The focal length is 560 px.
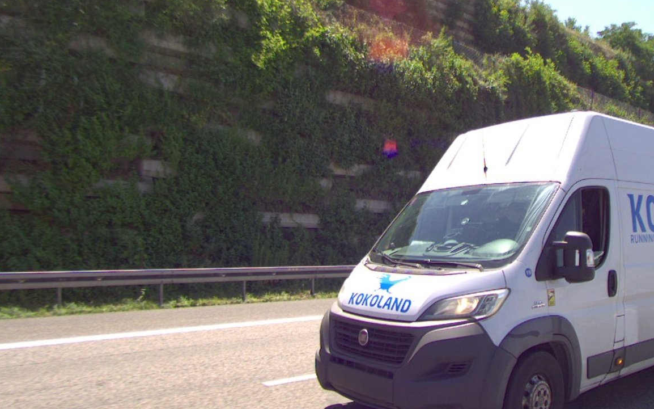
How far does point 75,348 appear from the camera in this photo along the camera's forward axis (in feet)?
25.4

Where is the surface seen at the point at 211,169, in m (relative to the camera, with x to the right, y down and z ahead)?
(-3.24, -0.93, 16.66)

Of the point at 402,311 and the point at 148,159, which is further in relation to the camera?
the point at 148,159

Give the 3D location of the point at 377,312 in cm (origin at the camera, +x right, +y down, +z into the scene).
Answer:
(46, 95, 507)

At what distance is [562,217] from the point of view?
4.41 meters

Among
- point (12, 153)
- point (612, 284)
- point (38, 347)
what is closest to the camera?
point (612, 284)

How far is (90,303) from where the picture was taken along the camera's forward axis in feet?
42.3

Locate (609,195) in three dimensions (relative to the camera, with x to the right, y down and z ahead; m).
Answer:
(2.63, -0.08, 4.99)

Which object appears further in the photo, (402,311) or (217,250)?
(217,250)

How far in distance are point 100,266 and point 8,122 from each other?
3813mm

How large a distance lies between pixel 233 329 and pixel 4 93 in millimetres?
8858

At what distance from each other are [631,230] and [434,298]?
191 cm

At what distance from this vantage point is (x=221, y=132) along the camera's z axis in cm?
1745

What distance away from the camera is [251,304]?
498 inches

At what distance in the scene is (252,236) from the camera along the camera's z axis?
1704 centimetres

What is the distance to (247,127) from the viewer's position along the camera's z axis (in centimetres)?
1802

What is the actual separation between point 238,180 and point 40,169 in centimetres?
503

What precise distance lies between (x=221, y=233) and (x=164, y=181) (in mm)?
2074

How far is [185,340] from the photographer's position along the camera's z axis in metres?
8.22

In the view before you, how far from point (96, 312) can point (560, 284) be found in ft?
30.9

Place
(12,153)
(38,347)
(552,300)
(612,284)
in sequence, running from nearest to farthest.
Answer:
(552,300) < (612,284) < (38,347) < (12,153)

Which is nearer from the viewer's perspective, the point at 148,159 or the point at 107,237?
the point at 107,237

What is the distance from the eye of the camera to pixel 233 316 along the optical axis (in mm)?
10706
